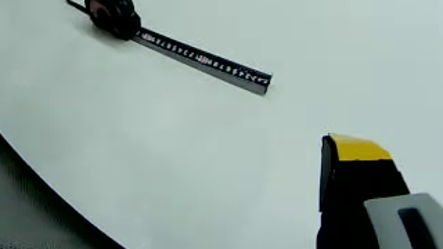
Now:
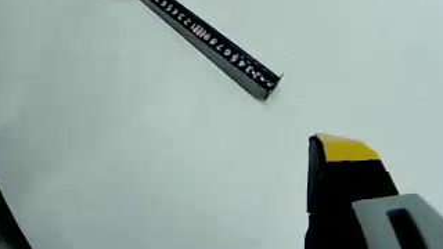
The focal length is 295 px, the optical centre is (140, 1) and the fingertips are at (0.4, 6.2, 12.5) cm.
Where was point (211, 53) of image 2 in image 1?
[216, 72]
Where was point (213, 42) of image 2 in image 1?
[216, 64]
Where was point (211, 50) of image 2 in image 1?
[216, 70]
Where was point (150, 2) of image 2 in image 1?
[156, 46]
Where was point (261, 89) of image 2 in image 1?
[261, 87]
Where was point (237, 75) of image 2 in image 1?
[240, 83]
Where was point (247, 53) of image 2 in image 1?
[243, 65]
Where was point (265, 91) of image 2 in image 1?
[264, 88]
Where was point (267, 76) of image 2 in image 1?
[263, 77]
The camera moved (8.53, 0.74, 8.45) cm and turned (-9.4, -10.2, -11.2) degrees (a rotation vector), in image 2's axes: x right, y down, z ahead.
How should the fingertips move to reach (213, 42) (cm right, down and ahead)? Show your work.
In image 1: (216, 64)
Lens distortion: small
Without the rotation = (216, 64) rotated by (9.4, 10.2, 11.2) degrees = (262, 36)
Disparity in x = 262 - 213 = 49 px
Pixels from centre = 262 - 140 = 122 px
Depth = (focal length × move right - pixels from centre × move ahead) / disparity = (295 × 8.53 - 122 × 8.45) / 49 = (2516.35 - 1030.9) / 49 = 1485.45 / 49 = 30.3 cm
Right of the camera ≈ 7.7 cm
Down from the camera ≈ 4.3 cm
Offset = (right, down, depth) - fingertips = (7.7, 4.3, 30.3) - (0.4, 6.2, 12.5) = (7.3, -1.9, 17.8) cm
Would the fingertips close on that exact spot? no
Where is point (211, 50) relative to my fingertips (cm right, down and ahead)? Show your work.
In image 1: (216, 70)
Lens distortion: small
Without the rotation = (216, 70) rotated by (9.4, 10.2, 11.2) degrees = (261, 42)
Disparity in x = 261 - 211 = 50 px
Pixels from centre = 261 - 140 = 121 px
Depth = (focal length × move right - pixels from centre × move ahead) / disparity = (295 × 8.53 - 121 × 8.45) / 50 = (2516.35 - 1022.45) / 50 = 1493.9 / 50 = 29.9 cm
Right of the camera = (x - centre x) × depth / focal length = (211 - 140) × 29.9 / 295 = 7.2 cm
Down from the camera = (y - centre y) × depth / focal length = (50 - 1) × 29.9 / 295 = 5.0 cm
Offset = (right, down, depth) - fingertips = (7.2, 5.0, 29.9) - (0.4, 6.2, 12.5) = (6.8, -1.2, 17.4) cm
Would the fingertips close on that exact spot? no
